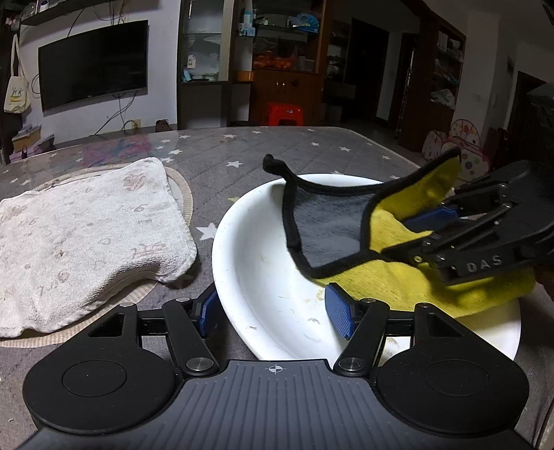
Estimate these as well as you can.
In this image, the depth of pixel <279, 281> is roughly 171 mm.
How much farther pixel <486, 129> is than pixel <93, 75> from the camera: 1291 mm.
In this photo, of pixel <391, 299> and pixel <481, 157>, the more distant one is pixel <481, 157>.
